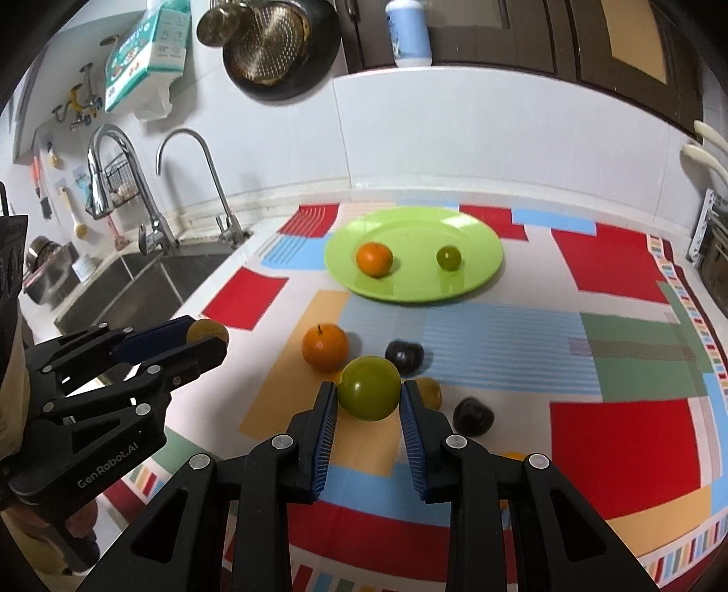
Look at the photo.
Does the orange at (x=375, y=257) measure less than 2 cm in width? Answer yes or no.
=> No.
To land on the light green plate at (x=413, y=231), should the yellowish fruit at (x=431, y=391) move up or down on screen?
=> Up.
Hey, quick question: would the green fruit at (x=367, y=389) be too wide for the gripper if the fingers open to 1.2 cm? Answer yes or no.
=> Yes.
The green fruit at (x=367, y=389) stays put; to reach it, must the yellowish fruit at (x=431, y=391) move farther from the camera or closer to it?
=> Closer.
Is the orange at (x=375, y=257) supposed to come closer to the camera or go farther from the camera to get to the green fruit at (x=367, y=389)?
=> Closer.
